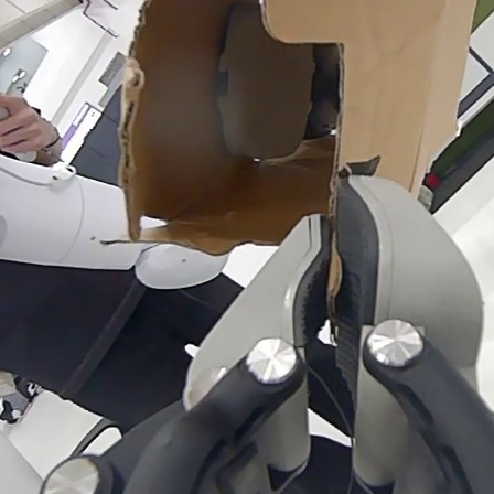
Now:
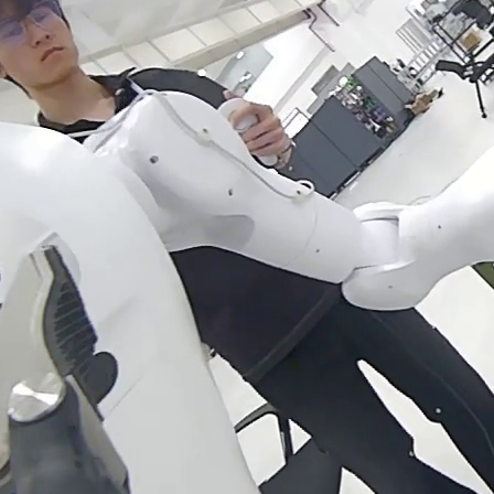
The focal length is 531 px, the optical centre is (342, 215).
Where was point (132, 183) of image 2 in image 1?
out of view
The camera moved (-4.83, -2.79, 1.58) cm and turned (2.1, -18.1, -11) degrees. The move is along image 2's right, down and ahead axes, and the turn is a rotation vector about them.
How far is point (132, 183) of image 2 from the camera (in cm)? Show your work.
In image 1: out of view, so can't triangulate
Estimated depth ≈ 40.6 cm
